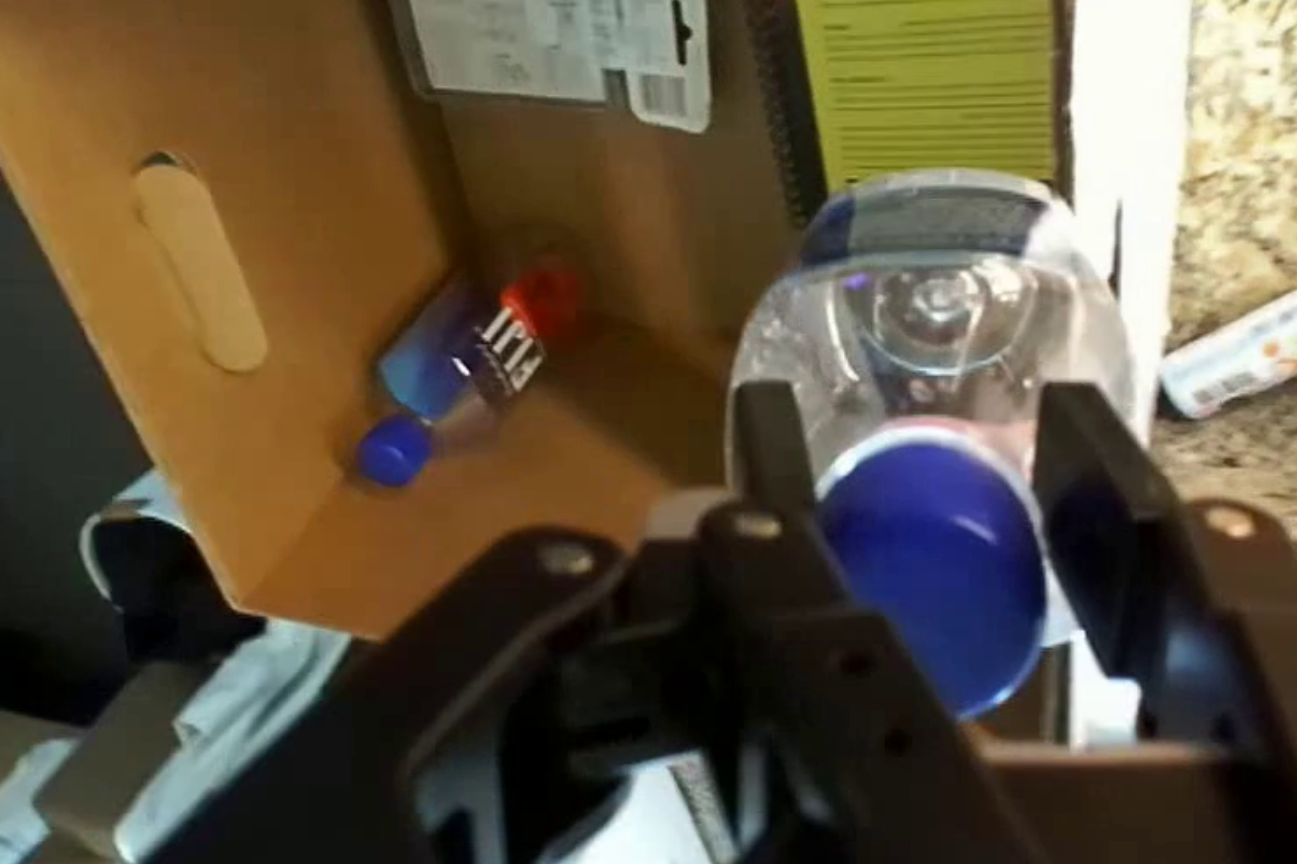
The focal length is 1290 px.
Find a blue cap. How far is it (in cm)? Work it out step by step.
Position in the image: (925, 518)
Edges: (866, 459), (1035, 661)
Size in pixels = sqrt((1035 - 866)^2 + (661 - 459)^2) = 263 px
True size ≈ 3.1 cm
Depth = focal length * true size / size in pixels = 1290 * 3.1 / 263 = 15.2 cm
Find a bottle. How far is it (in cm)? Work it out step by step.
Position in the image: (465, 355)
Edges: (414, 320), (509, 403)
Size in pixels = sqrt((509 - 414)^2 + (403 - 320)^2) = 126 px
True size ≈ 6.8 cm
Depth = focal length * true size / size in pixels = 1290 * 6.8 / 126 = 69.6 cm
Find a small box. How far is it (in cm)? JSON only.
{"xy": [255, 188], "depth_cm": 59.5}
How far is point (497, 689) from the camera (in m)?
0.101
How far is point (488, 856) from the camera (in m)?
0.102
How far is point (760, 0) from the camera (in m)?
0.597
